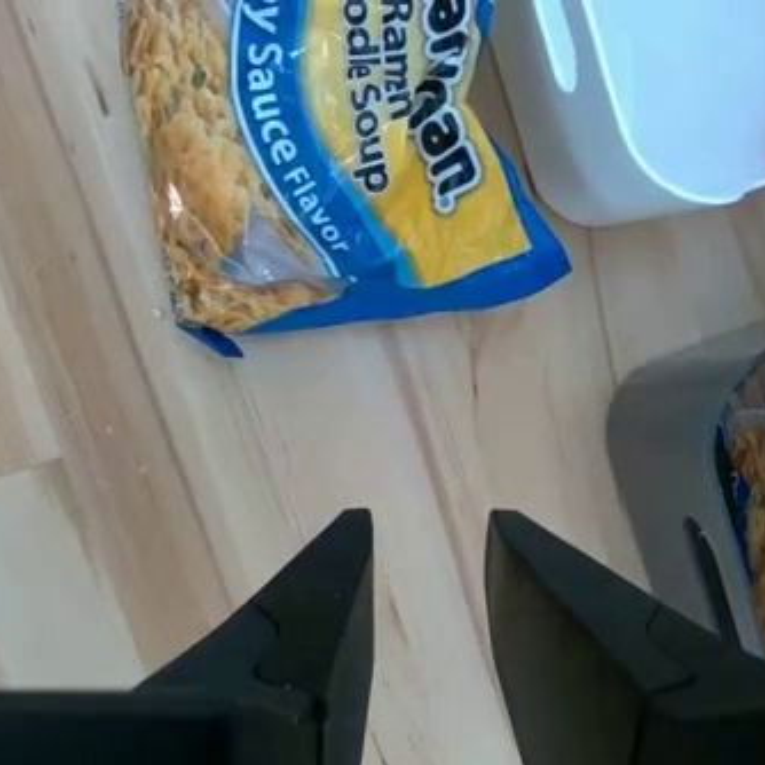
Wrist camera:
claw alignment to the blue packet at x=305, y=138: left: 26 mm, up: 56 mm
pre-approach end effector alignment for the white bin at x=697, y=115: right: 104 mm, up: 64 mm
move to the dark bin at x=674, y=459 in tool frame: right: 76 mm, down: 27 mm, forward: 92 mm
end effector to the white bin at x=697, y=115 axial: 175 mm
